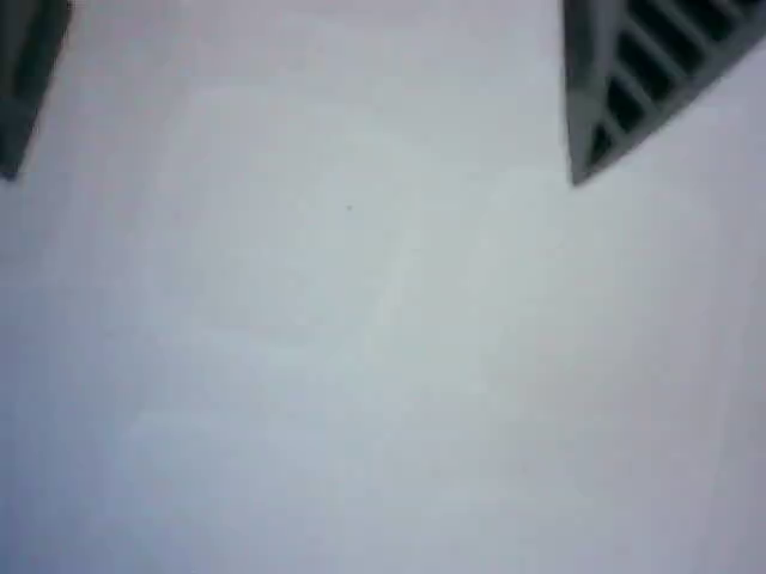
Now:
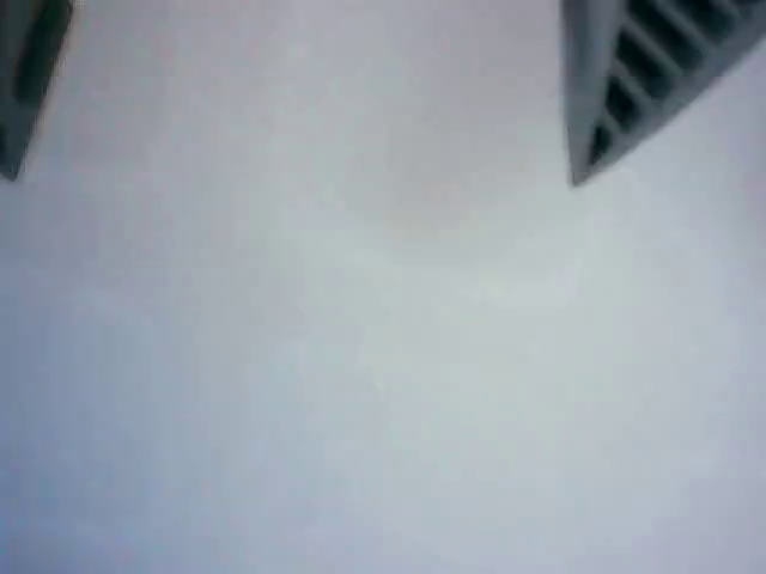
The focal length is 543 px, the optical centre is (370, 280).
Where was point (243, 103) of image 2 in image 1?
[342, 99]
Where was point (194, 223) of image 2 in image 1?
[315, 210]
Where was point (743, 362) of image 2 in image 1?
[755, 301]
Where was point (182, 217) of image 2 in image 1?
[306, 206]
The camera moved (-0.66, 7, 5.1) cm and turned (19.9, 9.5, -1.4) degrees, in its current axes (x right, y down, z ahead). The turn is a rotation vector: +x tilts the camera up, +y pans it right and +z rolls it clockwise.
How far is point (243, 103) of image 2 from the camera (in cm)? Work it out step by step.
Same point in image 1: (342, 99)
Lens distortion: small
Without the rotation = (342, 99) rotated by (-19.9, -9.5, 1.4) degrees = (255, 291)
Disparity in y = 291 - 103 = 188 px
Pixels from centre = 291 - 280 = 11 px
Depth = (focal length * move down - pixels from centre * move ahead) / disparity = (543 * 7 - 11 * 5.1) / 188 = (3801 - 56.1) / 188 = 3744.9 / 188 = 19.9 cm
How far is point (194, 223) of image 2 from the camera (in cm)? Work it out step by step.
Same point in image 1: (315, 210)
Lens distortion: small
Without the rotation = (315, 210) rotated by (-19.9, -9.5, 1.4) degrees = (219, 400)
Disparity in y = 400 - 223 = 177 px
Pixels from centre = 400 - 280 = 120 px
Depth = (focal length * move down - pixels from centre * move ahead) / disparity = (543 * 7 - 120 * 5.1) / 177 = (3801 - 612) / 177 = 3189 / 177 = 18.0 cm
